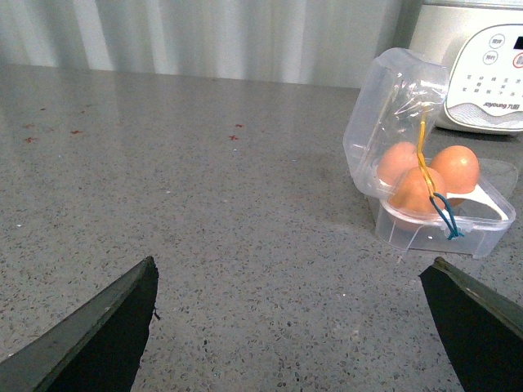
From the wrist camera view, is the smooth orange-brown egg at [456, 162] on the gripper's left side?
No.

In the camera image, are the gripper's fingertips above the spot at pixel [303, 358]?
Yes.

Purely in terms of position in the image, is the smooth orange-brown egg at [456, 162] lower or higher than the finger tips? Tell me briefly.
In the image, the smooth orange-brown egg at [456, 162] appears higher than the finger tips.

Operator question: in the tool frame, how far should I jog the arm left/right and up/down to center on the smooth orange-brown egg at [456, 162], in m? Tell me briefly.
Move 0.157 m right and 0.040 m down.

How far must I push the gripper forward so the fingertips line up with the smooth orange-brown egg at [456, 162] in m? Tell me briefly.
Around 0.175 m forward.

